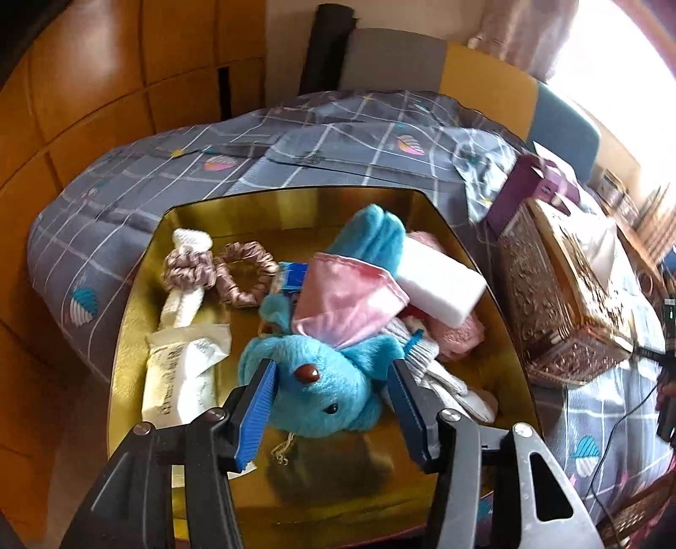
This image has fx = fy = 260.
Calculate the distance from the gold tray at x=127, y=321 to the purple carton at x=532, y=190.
Approx. 43.7 cm
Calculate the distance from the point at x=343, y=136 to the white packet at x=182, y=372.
Approx. 47.1 cm
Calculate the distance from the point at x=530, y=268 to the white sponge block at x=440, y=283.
Approx. 10.8 cm
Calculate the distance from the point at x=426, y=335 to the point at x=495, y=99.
Approx. 102.9 cm
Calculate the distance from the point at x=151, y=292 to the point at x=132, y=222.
Approx. 19.3 cm
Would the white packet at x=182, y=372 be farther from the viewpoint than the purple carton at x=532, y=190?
No
